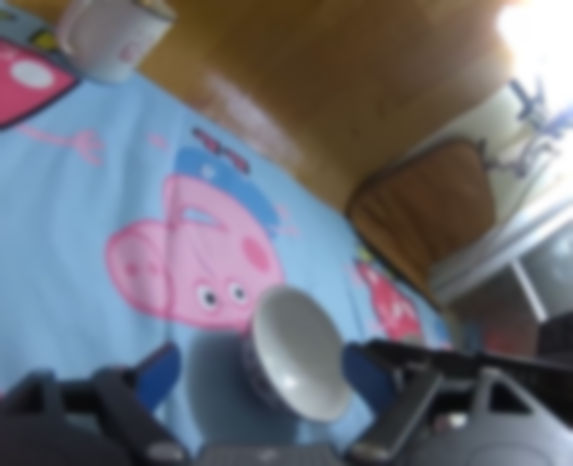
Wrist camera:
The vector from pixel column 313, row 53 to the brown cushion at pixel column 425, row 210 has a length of 0.40m.
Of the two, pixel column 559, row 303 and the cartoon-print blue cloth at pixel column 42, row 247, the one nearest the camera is the cartoon-print blue cloth at pixel column 42, row 247.
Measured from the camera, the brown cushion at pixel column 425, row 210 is 0.68m away.
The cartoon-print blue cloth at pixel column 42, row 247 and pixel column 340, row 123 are 0.47m apart.
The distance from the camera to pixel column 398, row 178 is 0.61m.
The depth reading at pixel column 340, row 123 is 0.53m.
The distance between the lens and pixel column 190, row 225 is 0.25m.
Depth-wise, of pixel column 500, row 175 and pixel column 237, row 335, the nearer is pixel column 237, row 335.
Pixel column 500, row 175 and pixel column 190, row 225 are 0.70m apart.
